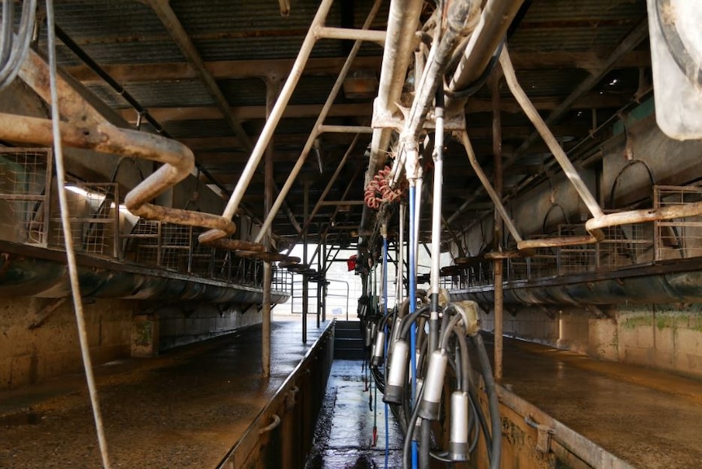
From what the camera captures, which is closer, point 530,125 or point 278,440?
point 278,440

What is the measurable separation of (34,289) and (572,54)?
5.68 m

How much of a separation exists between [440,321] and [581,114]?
651cm

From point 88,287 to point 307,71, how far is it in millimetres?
3220

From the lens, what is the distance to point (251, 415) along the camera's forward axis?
3.82m

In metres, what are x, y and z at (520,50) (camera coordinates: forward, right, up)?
(5.67, 1.87, 2.02)

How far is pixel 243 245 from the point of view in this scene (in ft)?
12.7

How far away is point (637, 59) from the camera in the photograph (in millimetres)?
5727

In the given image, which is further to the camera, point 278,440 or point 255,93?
point 255,93

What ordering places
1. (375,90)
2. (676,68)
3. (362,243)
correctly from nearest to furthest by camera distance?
(676,68)
(375,90)
(362,243)

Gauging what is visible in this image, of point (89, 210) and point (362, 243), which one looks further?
point (362, 243)

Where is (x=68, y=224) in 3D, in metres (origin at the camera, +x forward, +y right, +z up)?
(1.16, -0.64, 0.02)

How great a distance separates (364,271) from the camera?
42.5 feet

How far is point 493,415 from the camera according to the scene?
2.09 metres

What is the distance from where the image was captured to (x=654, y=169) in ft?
20.8

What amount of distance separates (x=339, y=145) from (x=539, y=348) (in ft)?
17.0

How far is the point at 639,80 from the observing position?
611 cm

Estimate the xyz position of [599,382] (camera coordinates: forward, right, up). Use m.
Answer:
(5.51, 2.66, -1.58)

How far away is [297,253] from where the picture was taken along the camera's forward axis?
2661 centimetres

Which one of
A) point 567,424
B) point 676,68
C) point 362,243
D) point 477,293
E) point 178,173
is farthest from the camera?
point 477,293

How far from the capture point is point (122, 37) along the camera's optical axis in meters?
5.30

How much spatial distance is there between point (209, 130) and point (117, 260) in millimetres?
3485

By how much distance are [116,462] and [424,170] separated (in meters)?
2.63
